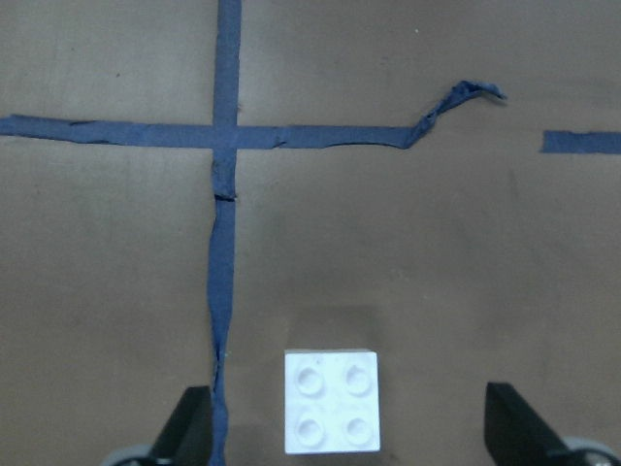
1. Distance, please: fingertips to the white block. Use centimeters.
1 cm.
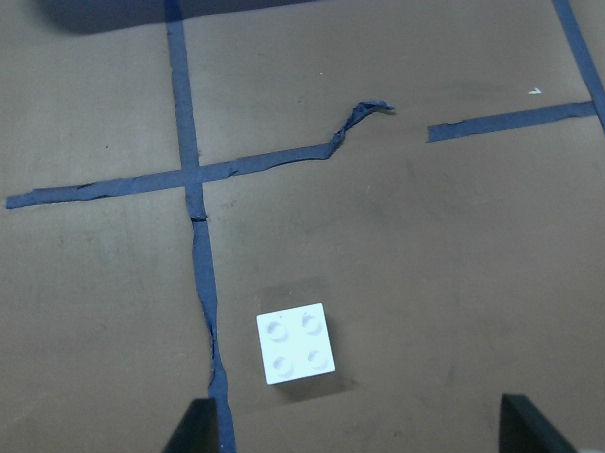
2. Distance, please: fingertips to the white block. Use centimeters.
6 cm.
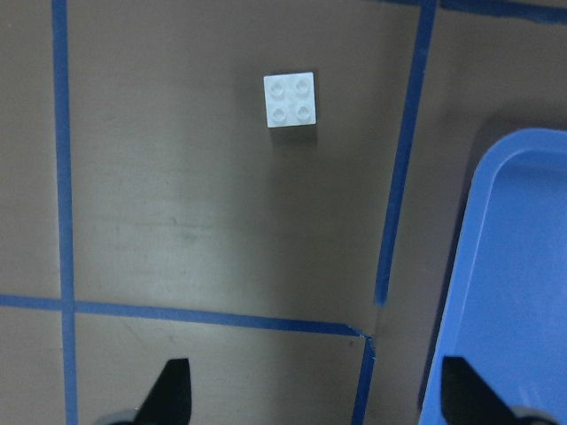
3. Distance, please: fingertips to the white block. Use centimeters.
19 cm.
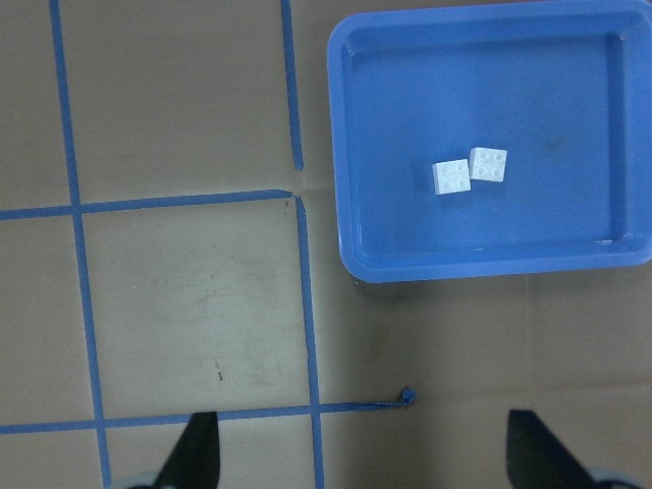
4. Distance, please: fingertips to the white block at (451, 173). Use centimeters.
37 cm.
